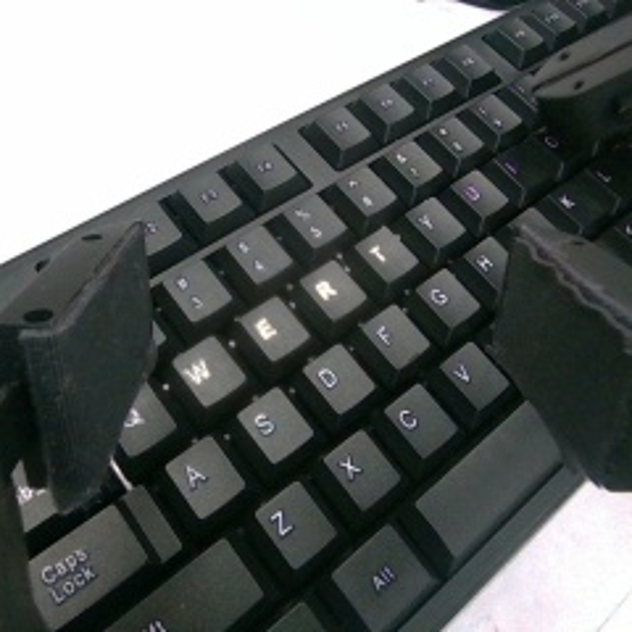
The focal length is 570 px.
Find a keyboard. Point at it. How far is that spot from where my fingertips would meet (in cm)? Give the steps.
Where the fingertips would meet: pixel (312, 291), depth ~ 10.8 cm
Keyboard: pixel (338, 477), depth ~ 12.5 cm
Forward = object depth - fingertip depth = 12.5 - 10.8 = 1.7 cm
Right of the fingertips ~ 0.6 cm
Down from the fingertips ~ 4.0 cm
Distance = sqrt(forward**2 + right**2 + down**2) = sqrt(1.7**2 + 0.6**2 + 4.0**2) = 4.4 cm
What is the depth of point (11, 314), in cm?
7.5
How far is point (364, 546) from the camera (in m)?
0.120
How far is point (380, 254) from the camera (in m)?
0.152
